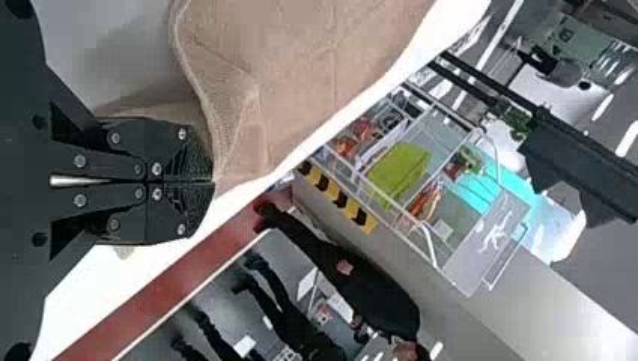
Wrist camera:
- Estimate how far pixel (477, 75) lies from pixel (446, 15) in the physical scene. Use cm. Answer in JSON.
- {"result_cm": 166.9}
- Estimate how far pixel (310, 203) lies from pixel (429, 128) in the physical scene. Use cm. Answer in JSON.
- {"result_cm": 118.8}
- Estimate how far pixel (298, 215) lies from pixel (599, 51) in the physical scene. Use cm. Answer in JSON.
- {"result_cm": 1063.8}
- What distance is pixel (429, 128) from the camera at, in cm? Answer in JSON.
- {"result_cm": 237.1}
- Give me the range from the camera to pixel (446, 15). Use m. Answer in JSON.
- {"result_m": 0.672}
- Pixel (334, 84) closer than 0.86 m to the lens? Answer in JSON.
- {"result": true}
